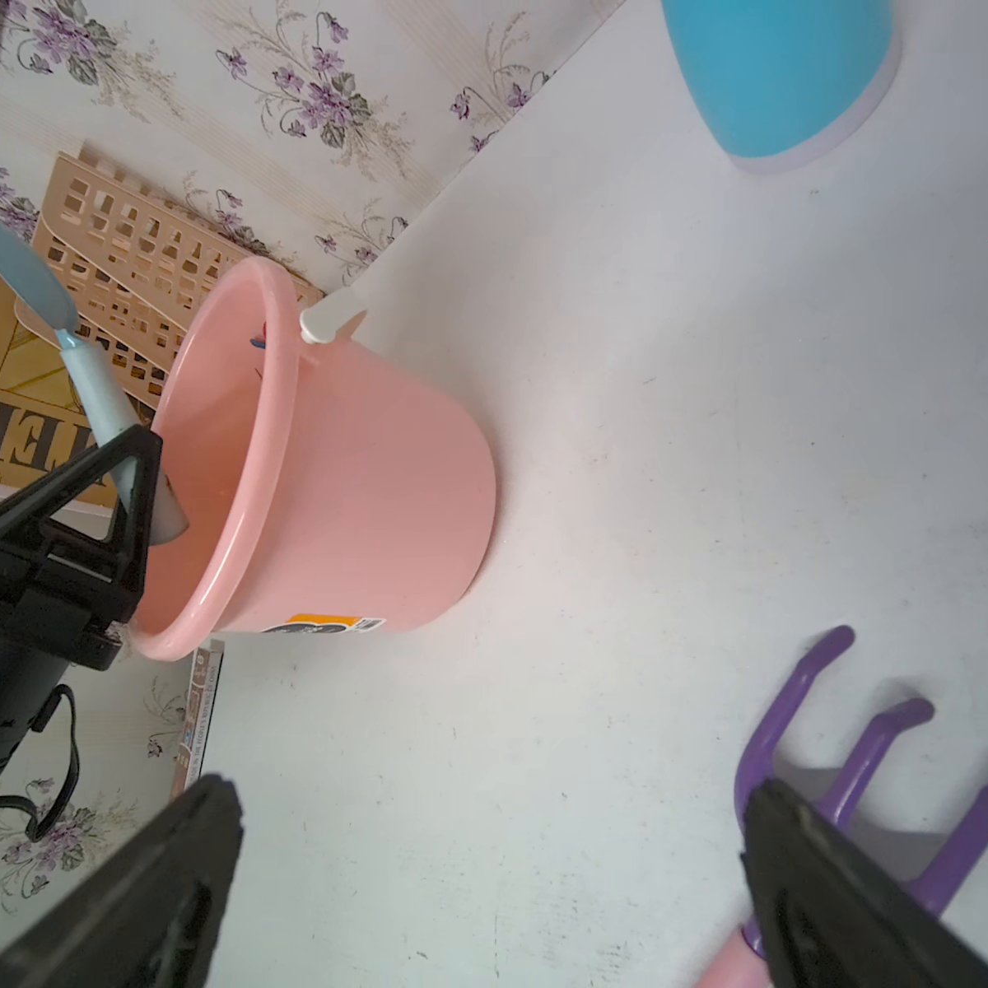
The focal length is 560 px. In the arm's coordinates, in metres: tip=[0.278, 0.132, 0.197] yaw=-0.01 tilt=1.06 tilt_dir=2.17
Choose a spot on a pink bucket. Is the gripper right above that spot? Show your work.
Pink bucket: at (327, 464)
Where the gripper would land: (823, 748)
Gap right in the image ≈ -0.162 m
Gap up in the image ≈ 0.118 m
Image right, in the arm's axes = (cos(yaw), sin(yaw)) = (cos(-0.01), sin(-0.01)) = (1.000, -0.010)
Image up, in the arm's axes = (-sin(yaw), cos(yaw)) = (0.010, 1.000)
Move = gap right × image right + gap up × image up = -0.162 × (1.000, -0.010) + 0.118 × (0.010, 1.000) = (-0.161, 0.120) m
Target = tip + move = (0.278, 0.132) + (-0.161, 0.120) = (0.117, 0.252) m
Distance to move = √((-0.161)² + 0.120²) = 0.201 m
Lined up (within 0.02 m)? 0.201 ≥ 0.02, so no
